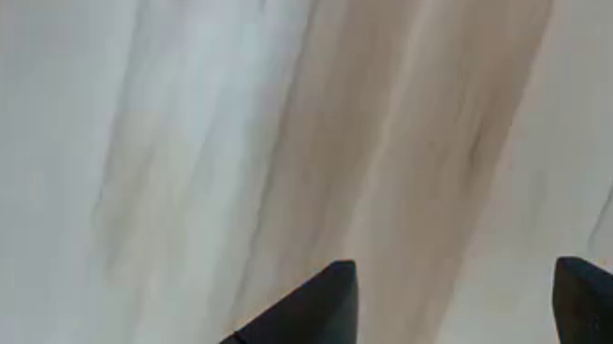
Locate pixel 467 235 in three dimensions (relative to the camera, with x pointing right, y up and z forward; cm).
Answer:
(5.9, -2.3, 21.1)

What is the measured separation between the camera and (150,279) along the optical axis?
0.22m

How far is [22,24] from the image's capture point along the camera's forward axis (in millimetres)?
209

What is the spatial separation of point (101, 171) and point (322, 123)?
0.08 metres

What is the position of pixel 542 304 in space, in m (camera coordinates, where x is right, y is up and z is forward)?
(0.090, -0.051, 0.214)

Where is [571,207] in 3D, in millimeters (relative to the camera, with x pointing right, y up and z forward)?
(97, -13, 206)

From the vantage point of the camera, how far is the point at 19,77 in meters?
0.21

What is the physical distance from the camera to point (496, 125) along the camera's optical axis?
0.663ft

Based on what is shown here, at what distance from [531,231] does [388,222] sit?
0.05 metres

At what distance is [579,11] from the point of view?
0.19m

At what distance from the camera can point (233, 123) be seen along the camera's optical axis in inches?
8.25

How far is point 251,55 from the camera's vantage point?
0.671ft

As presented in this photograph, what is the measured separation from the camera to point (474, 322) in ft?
0.71

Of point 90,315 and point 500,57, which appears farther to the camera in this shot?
point 90,315

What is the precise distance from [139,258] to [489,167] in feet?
0.42

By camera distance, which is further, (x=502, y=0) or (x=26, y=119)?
(x=26, y=119)

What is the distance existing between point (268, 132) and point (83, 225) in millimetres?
73

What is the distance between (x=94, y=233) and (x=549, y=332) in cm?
17.2

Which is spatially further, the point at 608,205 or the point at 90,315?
the point at 90,315

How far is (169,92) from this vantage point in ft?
0.69

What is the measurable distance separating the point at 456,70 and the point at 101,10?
11.8cm
